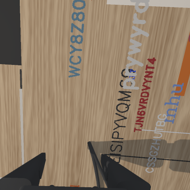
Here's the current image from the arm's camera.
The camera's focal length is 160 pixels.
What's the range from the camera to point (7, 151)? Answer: 0.207 meters or so.
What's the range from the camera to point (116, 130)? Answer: 0.215 meters or so.
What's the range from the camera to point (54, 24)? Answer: 0.171 meters or so.
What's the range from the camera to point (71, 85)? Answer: 0.192 meters or so.
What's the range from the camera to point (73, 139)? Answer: 0.212 meters or so.
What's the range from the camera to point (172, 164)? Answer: 0.238 meters or so.
